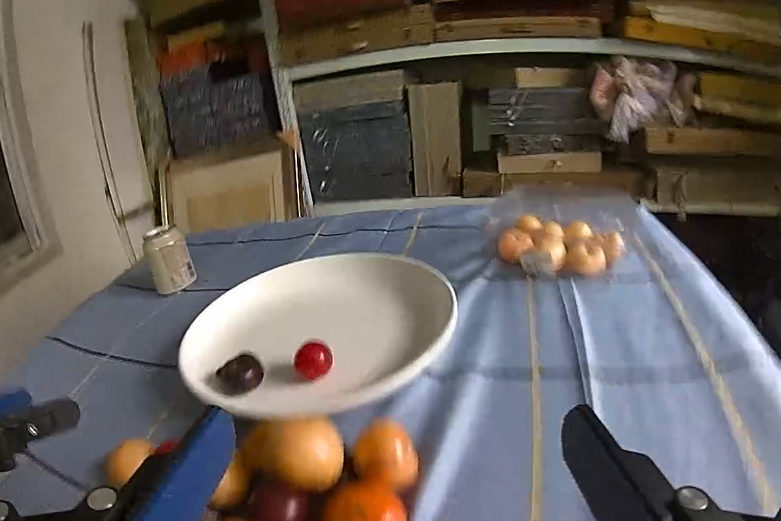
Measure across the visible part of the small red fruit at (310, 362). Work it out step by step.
Real size ≈ 3.4 cm
Edge pixels: (298, 375), (328, 346)
Apparent size = sqrt((328 - 298)^2 + (375 - 346)^2) = 42 px
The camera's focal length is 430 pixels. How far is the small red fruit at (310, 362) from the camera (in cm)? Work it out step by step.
Distance = focal length * real size / apparent size = 430 * 3.4 / 42 = 34.8 cm
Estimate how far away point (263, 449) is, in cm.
22.4
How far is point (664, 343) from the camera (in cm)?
31.8
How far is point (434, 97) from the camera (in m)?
1.292
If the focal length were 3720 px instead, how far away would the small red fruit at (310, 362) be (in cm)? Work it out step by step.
Distance = focal length * real size / apparent size = 3720 * 3.4 / 42 = 301.1 cm
